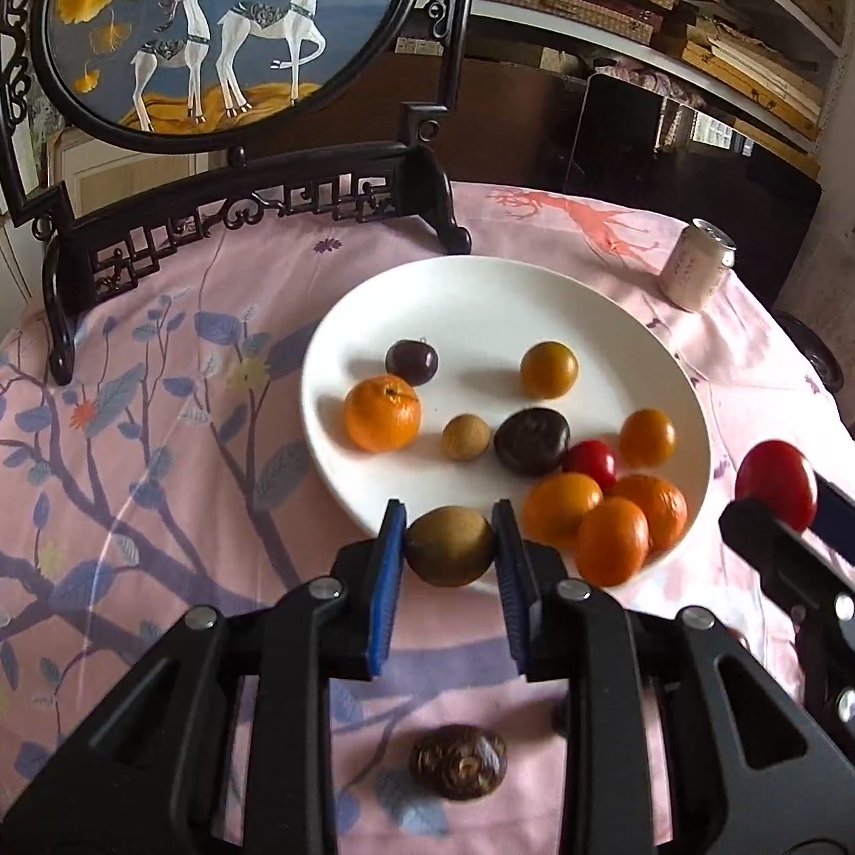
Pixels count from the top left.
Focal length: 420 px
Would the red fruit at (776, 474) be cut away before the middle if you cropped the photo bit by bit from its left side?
No.

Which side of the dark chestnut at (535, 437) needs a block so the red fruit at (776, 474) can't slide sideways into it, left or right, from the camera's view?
Right.

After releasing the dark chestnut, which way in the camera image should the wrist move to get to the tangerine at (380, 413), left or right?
Left.

